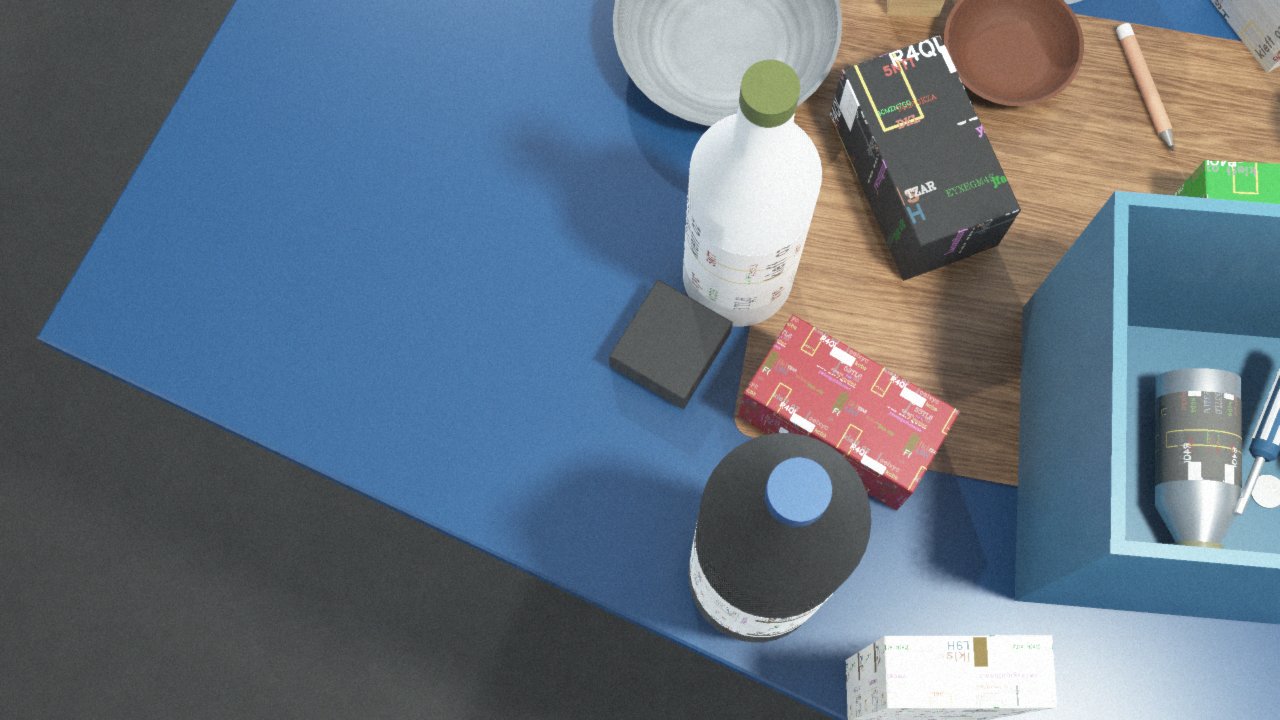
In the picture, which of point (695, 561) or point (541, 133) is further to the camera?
point (541, 133)

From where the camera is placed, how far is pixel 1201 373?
3.296ft

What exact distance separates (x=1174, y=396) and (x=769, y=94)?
15.28 inches

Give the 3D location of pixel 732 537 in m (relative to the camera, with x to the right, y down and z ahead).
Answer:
(0.046, 0.088, 0.779)

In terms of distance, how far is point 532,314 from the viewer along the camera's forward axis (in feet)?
3.53

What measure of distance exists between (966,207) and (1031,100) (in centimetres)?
12.5

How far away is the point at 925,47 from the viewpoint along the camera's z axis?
3.425 feet

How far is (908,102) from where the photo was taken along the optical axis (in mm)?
1034

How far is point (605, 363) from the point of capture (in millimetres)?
1067

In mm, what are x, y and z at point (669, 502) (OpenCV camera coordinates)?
(20, 94, 1042)

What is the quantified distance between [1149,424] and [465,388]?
45.9 centimetres

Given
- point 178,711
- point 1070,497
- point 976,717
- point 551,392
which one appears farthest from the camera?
point 178,711

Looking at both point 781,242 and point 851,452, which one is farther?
point 851,452

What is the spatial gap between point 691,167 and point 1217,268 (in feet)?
1.07

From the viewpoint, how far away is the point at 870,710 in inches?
35.49

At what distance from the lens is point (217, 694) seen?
1712 millimetres

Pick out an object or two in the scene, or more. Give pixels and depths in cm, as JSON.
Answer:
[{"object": "box", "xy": [951, 678], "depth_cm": 84.0}, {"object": "pen", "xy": [1145, 83], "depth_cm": 110.6}]

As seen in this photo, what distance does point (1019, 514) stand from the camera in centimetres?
103.0
